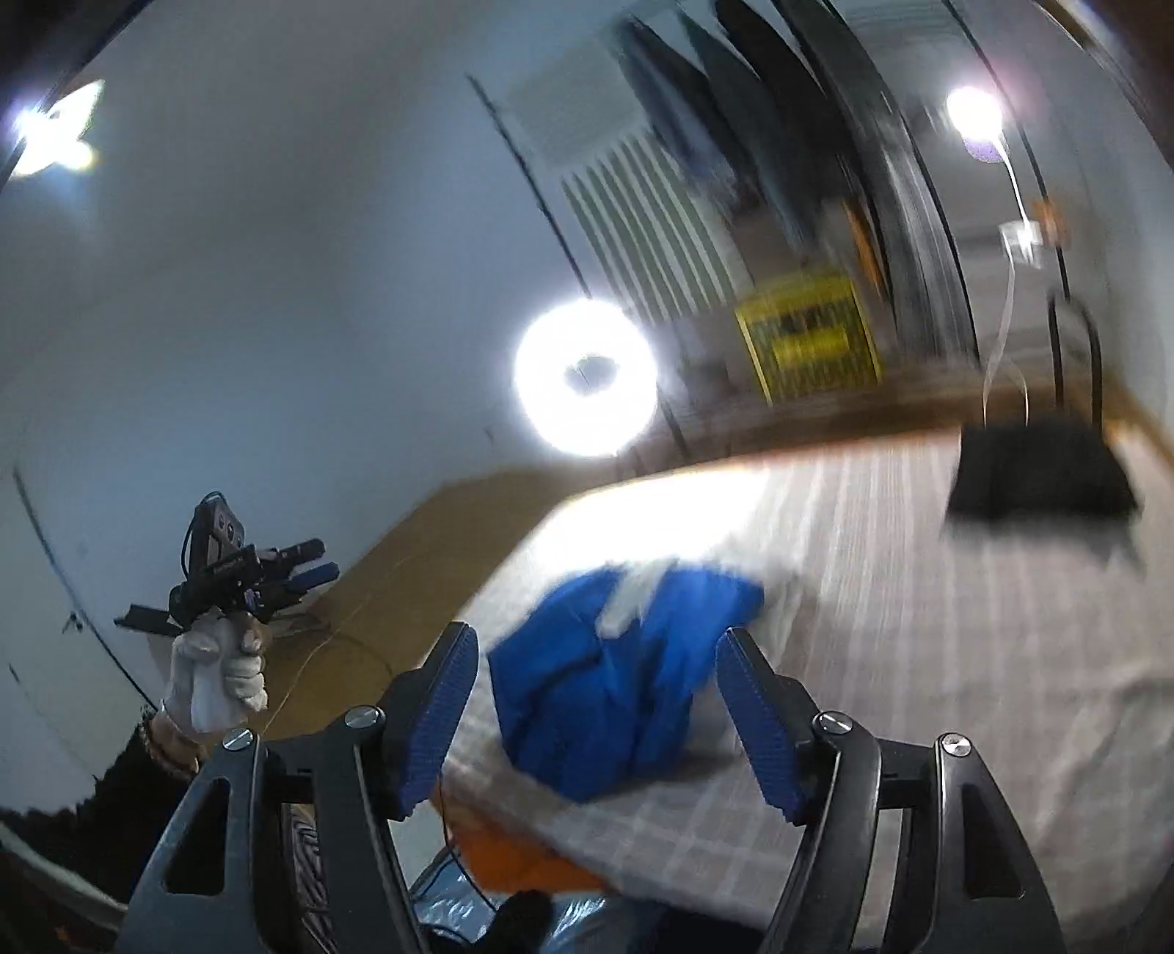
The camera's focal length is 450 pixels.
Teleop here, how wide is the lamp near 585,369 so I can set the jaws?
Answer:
Approximately 29.5 cm.
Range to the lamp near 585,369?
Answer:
Approximately 91.5 cm.
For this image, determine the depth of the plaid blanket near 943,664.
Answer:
Approximately 27.3 cm.
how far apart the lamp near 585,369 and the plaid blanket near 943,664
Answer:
Approximately 82.5 cm.
